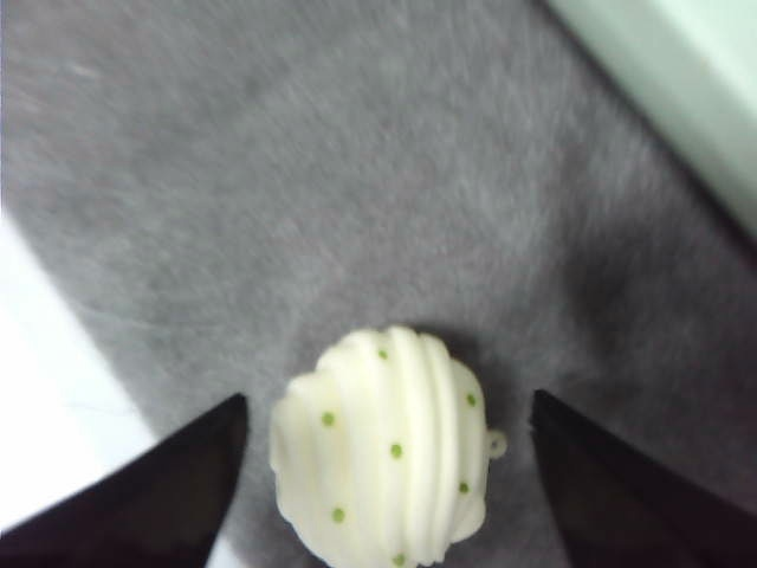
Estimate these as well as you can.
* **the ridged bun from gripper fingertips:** 10 mm
